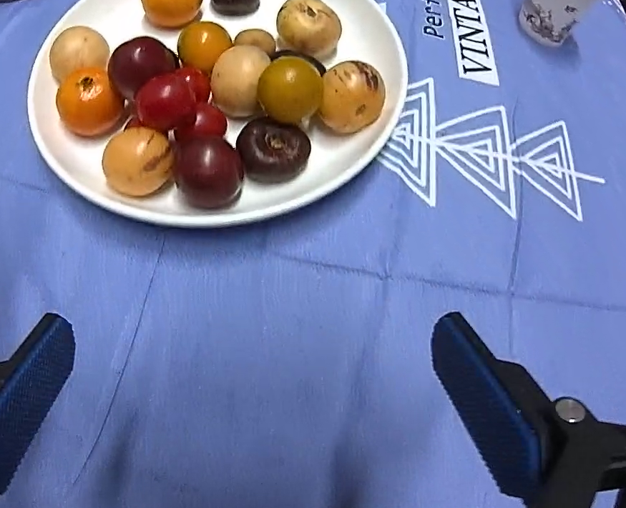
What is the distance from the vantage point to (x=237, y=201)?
0.245 meters

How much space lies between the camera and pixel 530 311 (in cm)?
25.5

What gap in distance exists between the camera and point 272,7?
0.313 metres

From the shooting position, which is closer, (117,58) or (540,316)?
(117,58)

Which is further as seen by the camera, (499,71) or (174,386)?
(499,71)

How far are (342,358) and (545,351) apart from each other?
0.433 ft

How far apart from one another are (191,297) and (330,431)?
106mm

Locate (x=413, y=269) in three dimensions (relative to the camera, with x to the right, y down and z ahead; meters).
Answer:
(0.060, 0.010, 0.258)

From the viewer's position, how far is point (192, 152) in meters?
0.216

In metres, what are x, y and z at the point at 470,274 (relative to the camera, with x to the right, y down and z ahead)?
(0.097, 0.014, 0.260)

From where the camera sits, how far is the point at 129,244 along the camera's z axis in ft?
0.799

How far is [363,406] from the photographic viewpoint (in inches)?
9.00

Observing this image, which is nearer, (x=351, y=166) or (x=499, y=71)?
(x=351, y=166)

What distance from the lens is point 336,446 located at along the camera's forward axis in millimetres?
220

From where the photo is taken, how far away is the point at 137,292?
0.235 m

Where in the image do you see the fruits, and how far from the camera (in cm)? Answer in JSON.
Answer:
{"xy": [240, 81], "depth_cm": 24.3}

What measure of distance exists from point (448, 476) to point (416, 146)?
0.211m

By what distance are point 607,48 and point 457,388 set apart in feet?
1.497

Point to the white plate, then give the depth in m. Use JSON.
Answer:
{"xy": [87, 169], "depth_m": 0.240}
